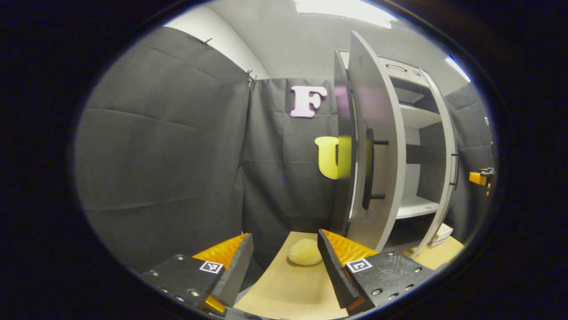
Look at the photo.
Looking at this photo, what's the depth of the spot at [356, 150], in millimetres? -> That's 402 millimetres.
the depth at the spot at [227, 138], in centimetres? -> That's 86.8 centimetres.
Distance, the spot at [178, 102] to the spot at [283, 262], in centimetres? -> I'd say 100.9 centimetres.
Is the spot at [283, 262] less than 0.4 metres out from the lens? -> No
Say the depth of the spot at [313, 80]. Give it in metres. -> The depth is 1.079 metres.
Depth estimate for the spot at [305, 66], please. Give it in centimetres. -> About 223.7 centimetres from the camera.
